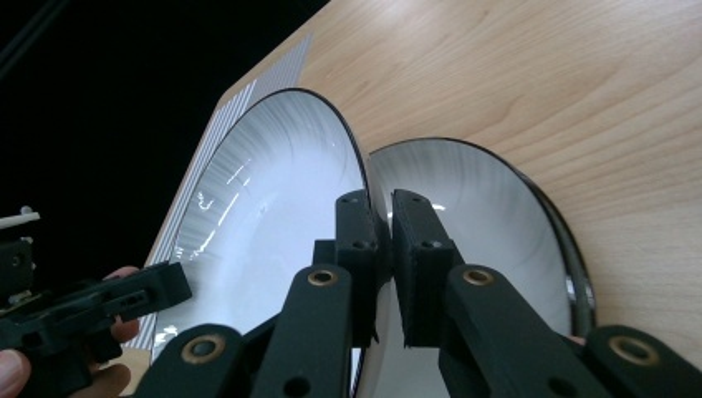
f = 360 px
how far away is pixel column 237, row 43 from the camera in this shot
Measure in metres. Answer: Pixel column 237, row 43 sits about 1.191 metres away.
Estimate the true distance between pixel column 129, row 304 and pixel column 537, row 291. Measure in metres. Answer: 0.203 metres or so.
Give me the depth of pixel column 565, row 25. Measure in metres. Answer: I'd say 0.207 metres.
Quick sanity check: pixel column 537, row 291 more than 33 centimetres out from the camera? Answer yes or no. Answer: no
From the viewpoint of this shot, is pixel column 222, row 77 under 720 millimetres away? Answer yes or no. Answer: no
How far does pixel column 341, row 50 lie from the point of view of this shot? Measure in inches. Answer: Around 16.5 inches.
